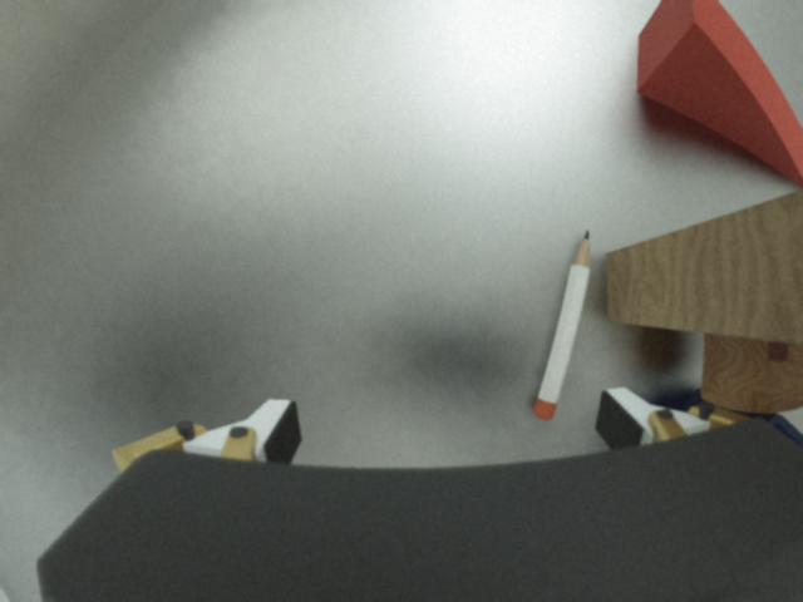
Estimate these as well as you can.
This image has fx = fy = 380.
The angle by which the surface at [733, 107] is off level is 90 deg.
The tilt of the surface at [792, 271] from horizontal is 90 deg.
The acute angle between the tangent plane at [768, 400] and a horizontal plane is 33 deg.
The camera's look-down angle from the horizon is 83 deg.
